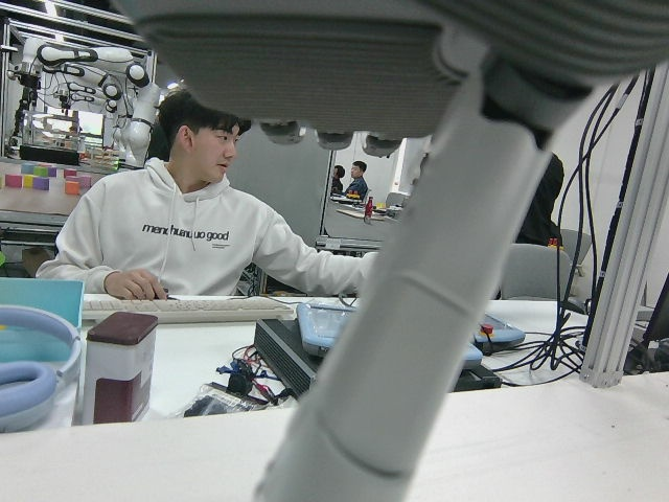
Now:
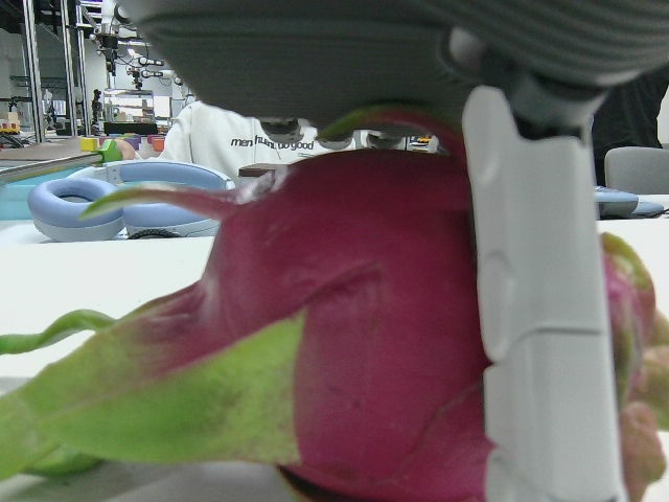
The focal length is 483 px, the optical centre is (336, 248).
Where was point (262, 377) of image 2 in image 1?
out of view
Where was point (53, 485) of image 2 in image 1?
out of view
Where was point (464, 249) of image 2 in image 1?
out of view
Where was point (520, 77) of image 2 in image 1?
on the gripper
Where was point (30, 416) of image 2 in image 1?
out of view
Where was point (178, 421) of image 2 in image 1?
out of view
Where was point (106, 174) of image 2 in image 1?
out of view
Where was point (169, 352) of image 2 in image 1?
out of view
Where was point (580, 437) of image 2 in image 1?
out of view
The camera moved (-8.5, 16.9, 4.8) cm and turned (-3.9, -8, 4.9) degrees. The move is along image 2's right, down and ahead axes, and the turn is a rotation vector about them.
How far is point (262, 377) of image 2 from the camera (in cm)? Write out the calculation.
Same point in image 1: out of view, so can't triangulate
Estimated depth ≈ 10.2 cm
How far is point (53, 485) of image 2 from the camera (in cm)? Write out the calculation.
Same point in image 1: out of view, so can't triangulate
Estimated depth ≈ 14.2 cm
